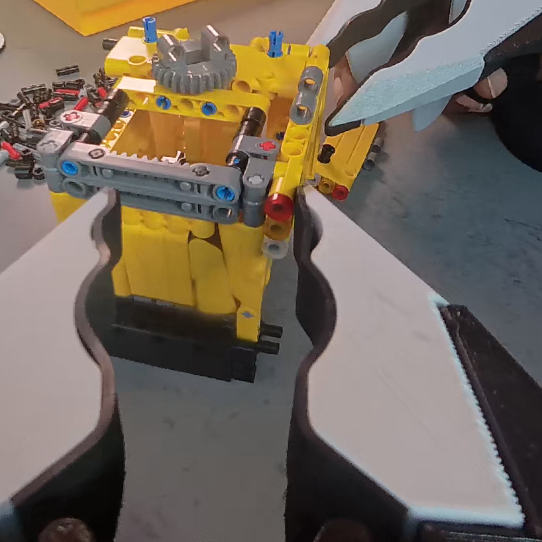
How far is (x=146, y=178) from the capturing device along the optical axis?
0.497 feet

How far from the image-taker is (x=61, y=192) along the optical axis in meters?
0.163

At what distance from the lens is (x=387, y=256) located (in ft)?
0.361

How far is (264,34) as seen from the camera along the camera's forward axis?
0.418 meters

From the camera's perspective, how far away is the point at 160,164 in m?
0.149

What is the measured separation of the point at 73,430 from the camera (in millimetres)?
70

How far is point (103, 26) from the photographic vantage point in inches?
15.85

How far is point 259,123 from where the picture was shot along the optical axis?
16.8cm

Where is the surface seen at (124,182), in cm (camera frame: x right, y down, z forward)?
(-4.4, -2.6, 15.2)

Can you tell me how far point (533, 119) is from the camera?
323mm
